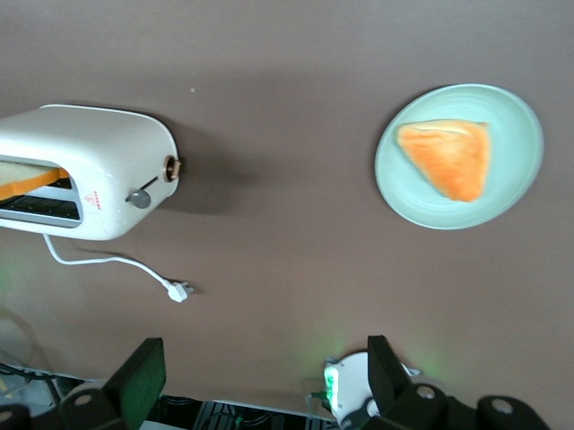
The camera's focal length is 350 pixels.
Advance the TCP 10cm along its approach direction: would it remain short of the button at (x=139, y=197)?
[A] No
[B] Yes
[B]
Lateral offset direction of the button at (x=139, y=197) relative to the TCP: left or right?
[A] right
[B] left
[B]
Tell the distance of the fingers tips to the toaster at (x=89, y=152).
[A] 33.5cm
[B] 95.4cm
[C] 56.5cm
[A]
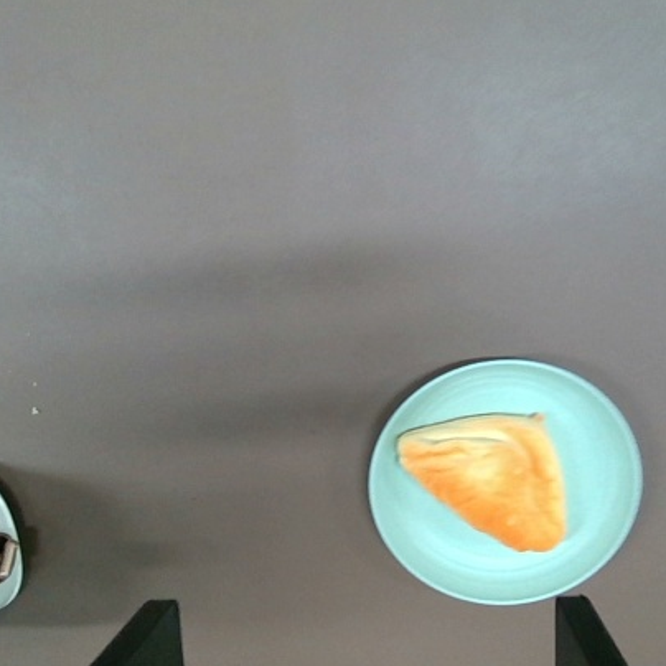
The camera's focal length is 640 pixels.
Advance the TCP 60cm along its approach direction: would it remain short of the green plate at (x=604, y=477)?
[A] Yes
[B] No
[B]
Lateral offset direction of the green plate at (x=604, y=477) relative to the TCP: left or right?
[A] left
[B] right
[B]
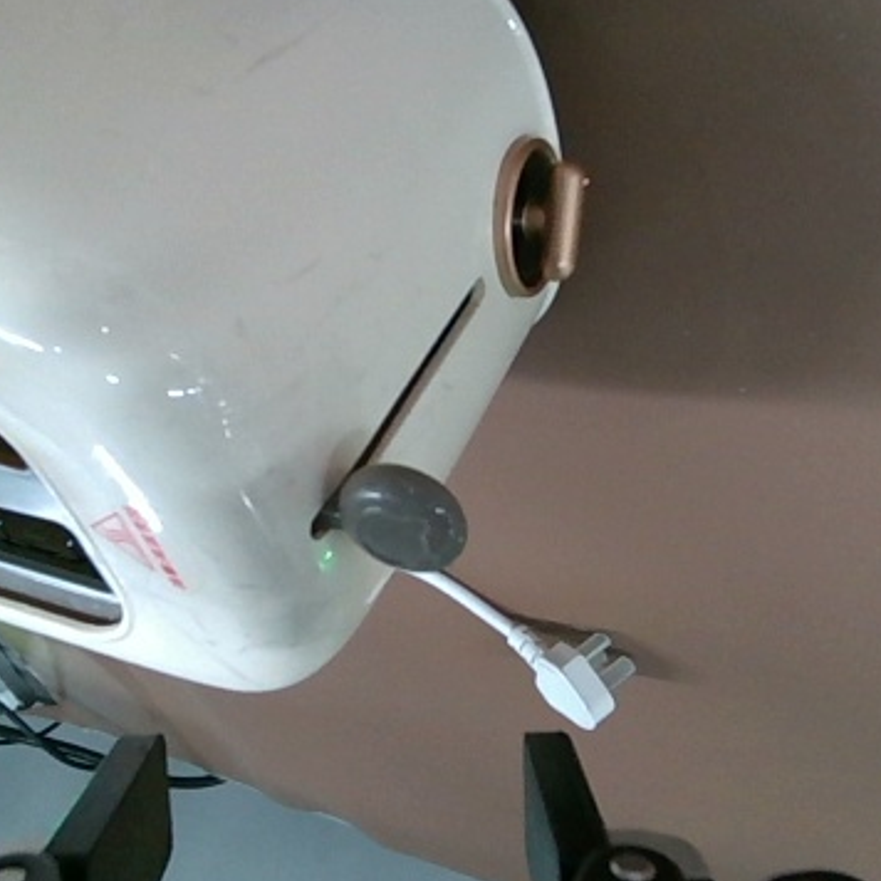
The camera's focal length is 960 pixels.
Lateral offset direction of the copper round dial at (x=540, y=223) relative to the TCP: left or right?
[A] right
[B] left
[A]
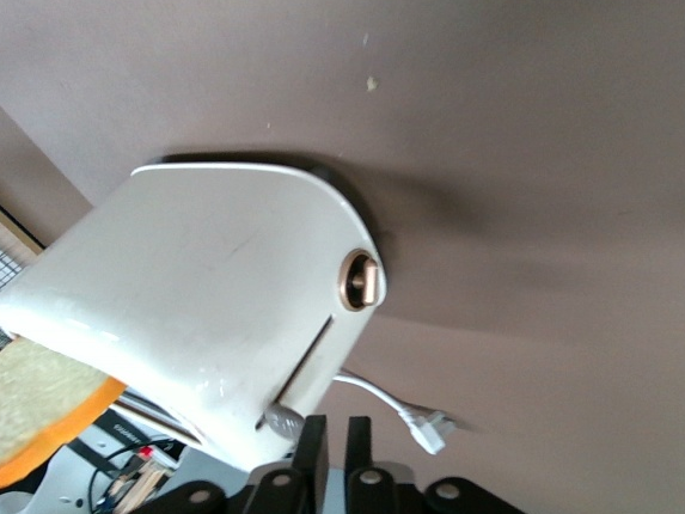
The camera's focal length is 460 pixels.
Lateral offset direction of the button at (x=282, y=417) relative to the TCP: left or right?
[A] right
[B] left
[B]
